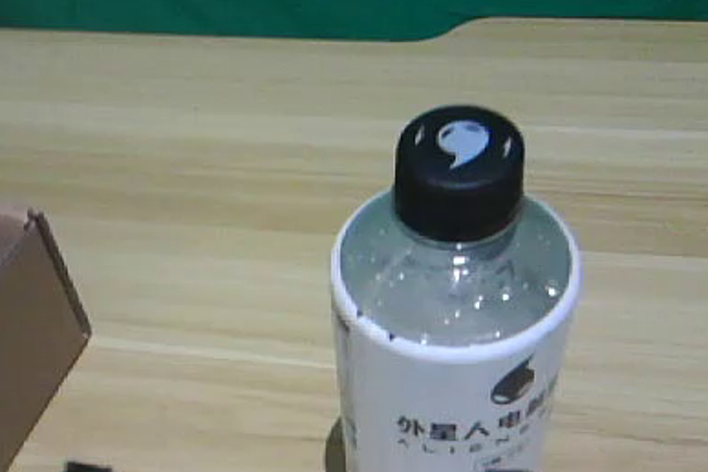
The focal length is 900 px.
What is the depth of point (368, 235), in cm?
23.4
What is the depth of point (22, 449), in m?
0.391
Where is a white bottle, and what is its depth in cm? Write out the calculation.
Location: (454, 268)
Edges: (337, 351), (562, 351)
Span in pixels = 562 − 337 = 225 px
True span ≈ 5.8 cm
Depth = focal length × true span / span in pixels = 900 × 5.8 / 225 = 23.2 cm
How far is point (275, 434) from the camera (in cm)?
38.4
